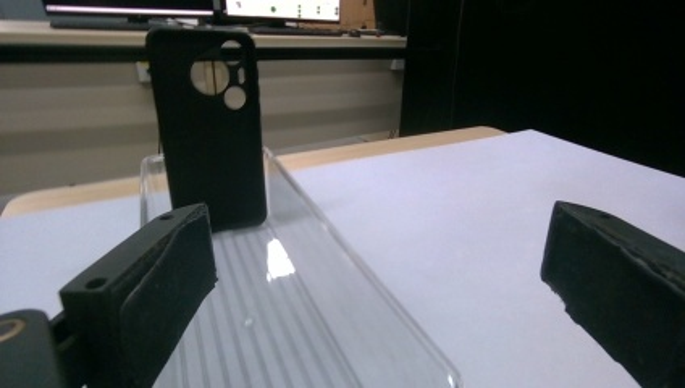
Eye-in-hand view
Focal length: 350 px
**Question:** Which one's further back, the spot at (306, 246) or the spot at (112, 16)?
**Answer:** The spot at (112, 16).

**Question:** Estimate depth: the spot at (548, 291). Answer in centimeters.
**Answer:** 27.4 cm.

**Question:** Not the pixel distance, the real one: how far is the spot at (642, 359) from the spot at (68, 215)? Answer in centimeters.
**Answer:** 41.4 cm.

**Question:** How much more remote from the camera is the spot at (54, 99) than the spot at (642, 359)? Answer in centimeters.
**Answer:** 106.8 cm.

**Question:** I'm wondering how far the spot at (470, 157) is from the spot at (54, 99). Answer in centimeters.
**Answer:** 131.2 cm.

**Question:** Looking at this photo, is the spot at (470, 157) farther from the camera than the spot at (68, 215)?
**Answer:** Yes.

